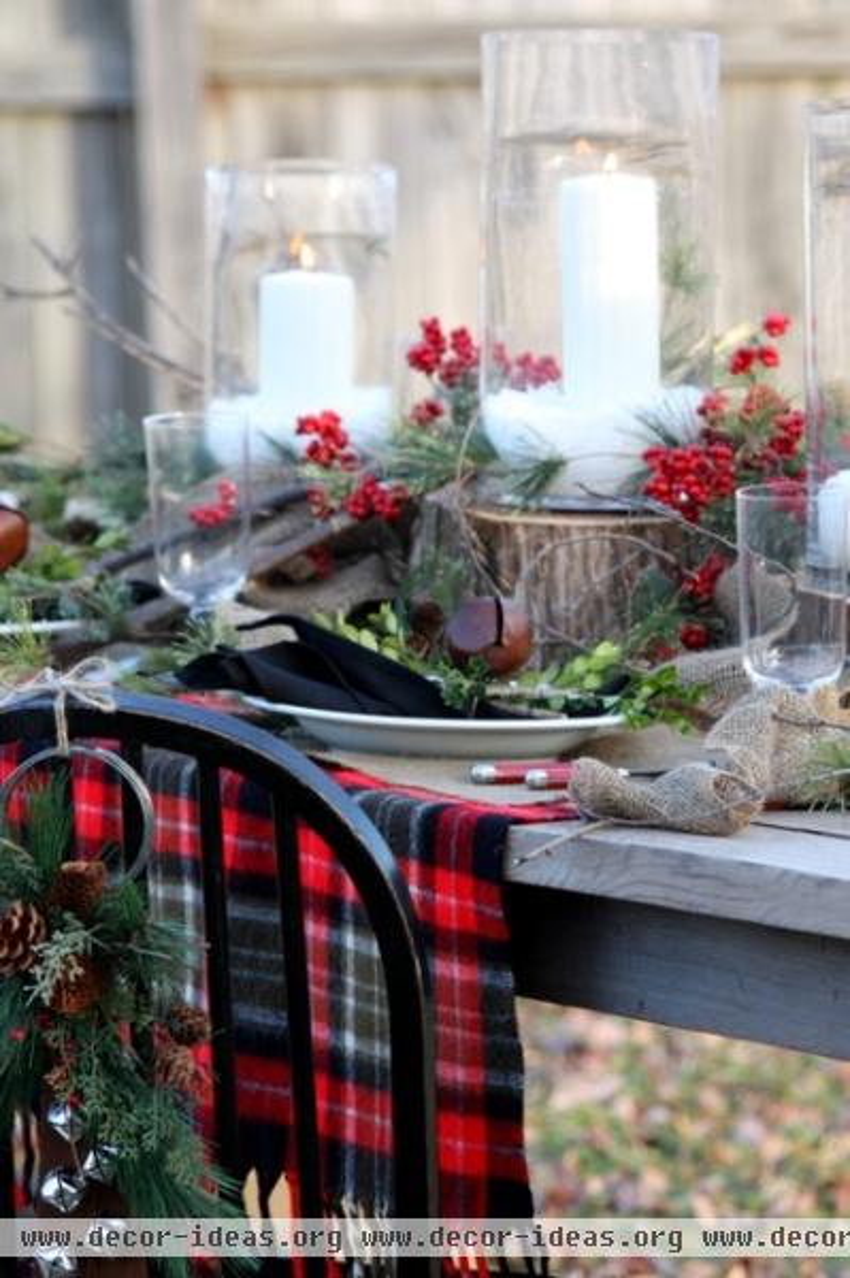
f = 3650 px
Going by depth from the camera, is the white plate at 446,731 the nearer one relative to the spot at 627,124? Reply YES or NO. YES
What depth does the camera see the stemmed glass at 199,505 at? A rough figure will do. 2.8 metres
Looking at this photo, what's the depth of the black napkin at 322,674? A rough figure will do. 2.5 metres
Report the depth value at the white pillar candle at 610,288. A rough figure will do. 2.8 metres
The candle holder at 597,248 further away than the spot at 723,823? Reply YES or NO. YES
